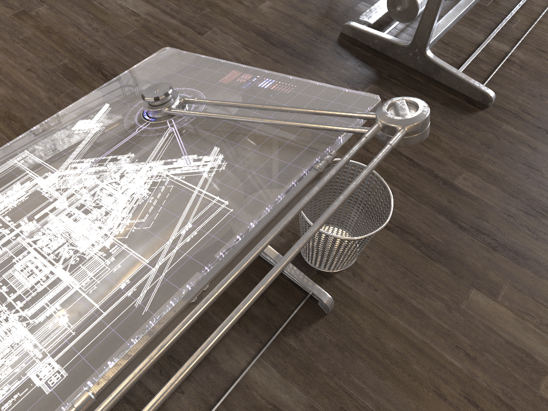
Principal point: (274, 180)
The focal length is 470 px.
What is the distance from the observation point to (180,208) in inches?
41.5

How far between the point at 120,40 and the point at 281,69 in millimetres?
958

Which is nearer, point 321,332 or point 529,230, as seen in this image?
point 321,332

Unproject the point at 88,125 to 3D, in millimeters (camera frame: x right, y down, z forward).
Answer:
(-559, -166, 1423)

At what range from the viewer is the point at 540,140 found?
2.44m

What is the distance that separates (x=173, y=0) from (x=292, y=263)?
6.48 ft

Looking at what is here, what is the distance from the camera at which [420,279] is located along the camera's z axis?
193 centimetres

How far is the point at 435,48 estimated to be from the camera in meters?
2.87

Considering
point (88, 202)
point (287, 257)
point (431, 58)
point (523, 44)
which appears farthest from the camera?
point (523, 44)

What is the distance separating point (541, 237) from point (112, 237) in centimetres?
186

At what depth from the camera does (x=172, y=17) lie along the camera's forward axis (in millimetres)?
2916

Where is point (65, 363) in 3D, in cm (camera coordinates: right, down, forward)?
(-36, 31, 81)

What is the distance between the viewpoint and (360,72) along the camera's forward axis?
269 centimetres

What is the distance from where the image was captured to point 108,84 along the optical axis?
1.61m

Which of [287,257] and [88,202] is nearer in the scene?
[287,257]

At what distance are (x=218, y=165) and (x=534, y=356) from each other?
144 cm

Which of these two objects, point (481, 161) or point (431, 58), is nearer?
point (481, 161)

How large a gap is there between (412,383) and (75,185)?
1.31 metres

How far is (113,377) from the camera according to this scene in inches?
30.4

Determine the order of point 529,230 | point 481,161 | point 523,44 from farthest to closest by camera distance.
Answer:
point 523,44, point 481,161, point 529,230

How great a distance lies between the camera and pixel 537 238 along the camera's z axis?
2.08 metres

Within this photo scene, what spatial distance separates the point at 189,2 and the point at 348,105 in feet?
7.06

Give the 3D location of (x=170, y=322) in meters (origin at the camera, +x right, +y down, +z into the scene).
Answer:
(-0.18, 0.25, 0.84)
